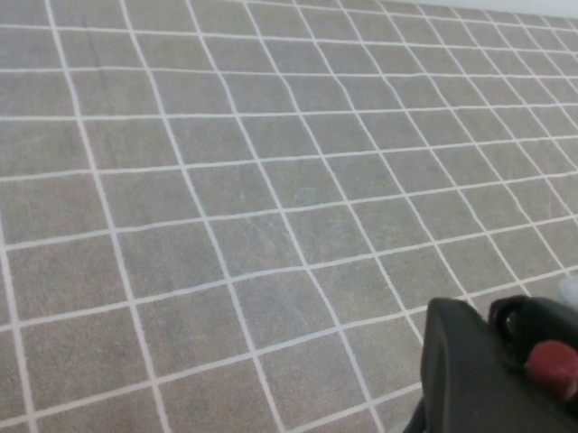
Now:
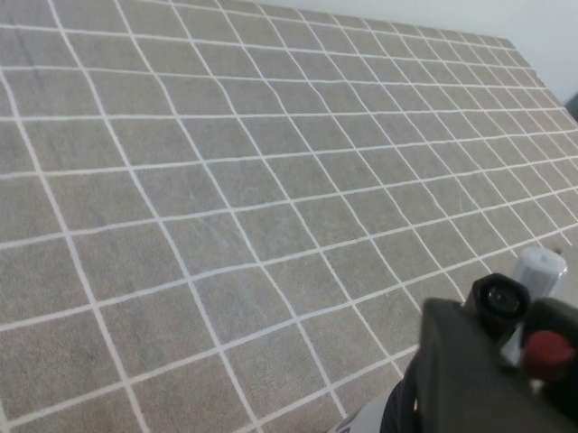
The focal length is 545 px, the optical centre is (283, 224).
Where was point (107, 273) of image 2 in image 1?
[148, 271]
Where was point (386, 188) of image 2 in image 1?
[461, 190]
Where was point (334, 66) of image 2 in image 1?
[414, 58]
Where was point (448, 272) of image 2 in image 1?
[525, 285]
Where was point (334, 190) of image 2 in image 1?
[399, 192]
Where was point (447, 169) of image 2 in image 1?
[537, 169]
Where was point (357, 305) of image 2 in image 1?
[411, 316]
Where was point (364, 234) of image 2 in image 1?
[428, 239]
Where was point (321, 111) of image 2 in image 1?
[393, 107]
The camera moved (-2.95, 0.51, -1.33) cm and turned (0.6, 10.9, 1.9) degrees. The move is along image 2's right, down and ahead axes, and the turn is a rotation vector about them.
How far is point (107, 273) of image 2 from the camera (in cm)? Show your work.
Match in image 1: (148, 271)
Lens distortion: small
Without the rotation = (148, 271) rotated by (-0.6, -10.9, -1.9) degrees = (33, 287)
Shift in x = 33 − 107 = -74 px
Pixels from centre = 33 − 283 = -250 px
Depth = (focal length × move right − pixels from centre × move ahead) ÷ shift = (545 × (-2.95) − (-250) × (-1.33)) ÷ (-74) = (-1607.75 − 332.5) ÷ (-74) = -1940.25 ÷ (-74) = 26.2 cm
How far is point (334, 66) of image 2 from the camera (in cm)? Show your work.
Match in image 1: (414, 58)
Lens distortion: small
Without the rotation = (414, 58) rotated by (-0.6, -10.9, -1.9) degrees = (302, 66)
Shift in x = 302 − 334 = -32 px
Pixels from centre = 302 − 283 = 19 px
Depth = (focal length × move right − pixels from centre × move ahead) ÷ shift = (545 × (-2.95) − 19 × (-1.33)) ÷ (-32) = (-1607.75 − (-25.27)) ÷ (-32) = -1582.48 ÷ (-32) = 49.5 cm
